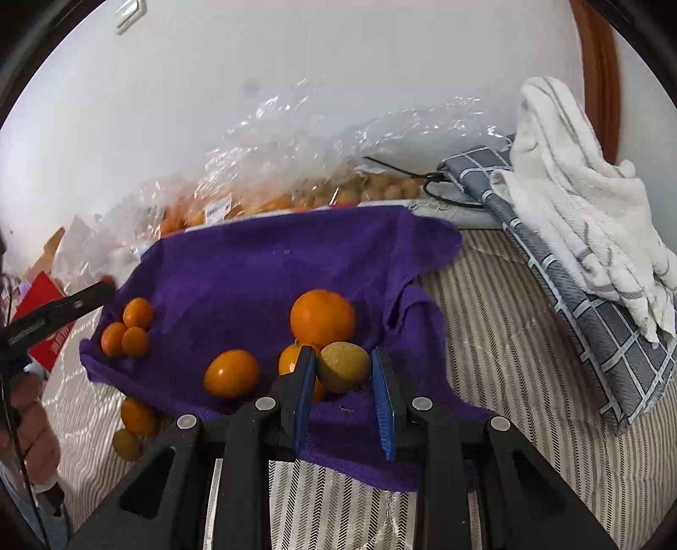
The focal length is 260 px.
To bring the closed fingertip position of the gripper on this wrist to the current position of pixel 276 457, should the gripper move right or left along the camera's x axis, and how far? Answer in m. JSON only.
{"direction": "left", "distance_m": 0.021}

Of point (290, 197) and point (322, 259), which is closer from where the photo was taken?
point (322, 259)

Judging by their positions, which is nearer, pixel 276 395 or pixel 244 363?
pixel 276 395

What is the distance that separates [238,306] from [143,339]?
0.109 m

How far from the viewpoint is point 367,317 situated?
18.2 cm

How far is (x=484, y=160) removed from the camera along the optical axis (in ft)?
0.751

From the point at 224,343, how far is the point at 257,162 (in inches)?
10.20

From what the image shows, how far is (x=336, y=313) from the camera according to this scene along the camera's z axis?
156 mm

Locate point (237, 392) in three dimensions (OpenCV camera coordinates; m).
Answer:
(-0.067, 0.066, 0.146)

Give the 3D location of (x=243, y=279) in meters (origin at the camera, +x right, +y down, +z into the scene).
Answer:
(-0.101, -0.009, 0.249)

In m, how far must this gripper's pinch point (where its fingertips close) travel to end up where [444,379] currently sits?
0.057

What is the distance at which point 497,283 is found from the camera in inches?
7.67

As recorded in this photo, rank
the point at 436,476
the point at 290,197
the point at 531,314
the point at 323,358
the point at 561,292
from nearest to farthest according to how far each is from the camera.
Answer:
1. the point at 436,476
2. the point at 323,358
3. the point at 561,292
4. the point at 531,314
5. the point at 290,197

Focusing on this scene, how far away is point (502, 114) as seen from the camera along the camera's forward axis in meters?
0.220

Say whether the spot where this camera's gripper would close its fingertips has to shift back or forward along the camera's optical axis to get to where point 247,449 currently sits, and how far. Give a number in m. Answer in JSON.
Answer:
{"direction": "back", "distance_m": 0.073}

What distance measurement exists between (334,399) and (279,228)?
185 mm

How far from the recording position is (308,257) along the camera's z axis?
247 mm

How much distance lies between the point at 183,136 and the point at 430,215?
0.442 m

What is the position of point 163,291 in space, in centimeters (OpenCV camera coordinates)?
(-22.2, 0.4, 26.5)

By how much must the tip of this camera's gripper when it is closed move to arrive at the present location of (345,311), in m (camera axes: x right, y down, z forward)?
(0.000, -0.022, 0.030)

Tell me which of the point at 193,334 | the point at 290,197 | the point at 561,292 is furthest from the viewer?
the point at 290,197

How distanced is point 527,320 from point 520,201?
9.4 centimetres

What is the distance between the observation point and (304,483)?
0.118m

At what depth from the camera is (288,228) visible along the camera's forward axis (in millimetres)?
259

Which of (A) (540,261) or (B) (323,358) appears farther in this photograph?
(A) (540,261)

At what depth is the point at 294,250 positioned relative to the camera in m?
0.260

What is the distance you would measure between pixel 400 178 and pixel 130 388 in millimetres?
356
